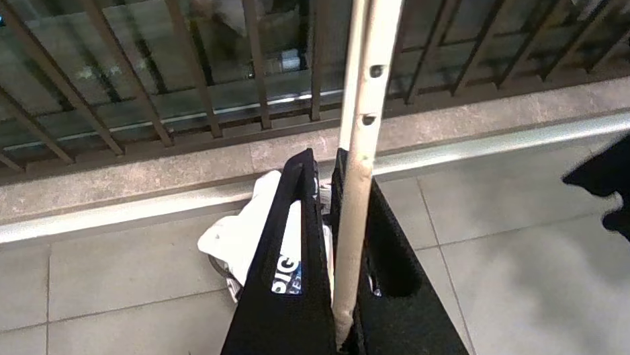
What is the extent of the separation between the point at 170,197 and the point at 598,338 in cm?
130.2

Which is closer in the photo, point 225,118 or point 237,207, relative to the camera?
point 225,118

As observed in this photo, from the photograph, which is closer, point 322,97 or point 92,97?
point 92,97

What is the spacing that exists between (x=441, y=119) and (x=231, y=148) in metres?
0.579

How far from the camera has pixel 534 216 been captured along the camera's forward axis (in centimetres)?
142.2

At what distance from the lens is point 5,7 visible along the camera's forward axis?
64.5 centimetres

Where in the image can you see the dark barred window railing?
[123, 70]

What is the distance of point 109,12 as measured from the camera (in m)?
0.717

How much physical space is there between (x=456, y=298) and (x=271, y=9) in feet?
3.204

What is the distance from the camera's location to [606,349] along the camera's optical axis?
1289 mm

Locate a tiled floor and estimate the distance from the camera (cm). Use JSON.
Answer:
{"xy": [123, 311], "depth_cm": 126.6}

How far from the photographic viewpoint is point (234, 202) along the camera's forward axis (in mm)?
1348

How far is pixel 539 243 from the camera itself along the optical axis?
1392 mm

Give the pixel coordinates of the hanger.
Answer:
(365, 103)

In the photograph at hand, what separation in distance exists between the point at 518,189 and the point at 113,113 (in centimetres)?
122.4

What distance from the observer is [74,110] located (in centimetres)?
92.8

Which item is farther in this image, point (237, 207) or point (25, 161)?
point (237, 207)

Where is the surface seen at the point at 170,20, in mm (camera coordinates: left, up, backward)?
(256, 277, -759)

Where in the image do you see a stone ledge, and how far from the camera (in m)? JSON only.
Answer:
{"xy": [57, 184], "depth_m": 1.109}

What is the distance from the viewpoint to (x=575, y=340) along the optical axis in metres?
1.294

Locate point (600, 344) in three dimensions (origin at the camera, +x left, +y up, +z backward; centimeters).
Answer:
(-80.9, -47.6, -129.3)
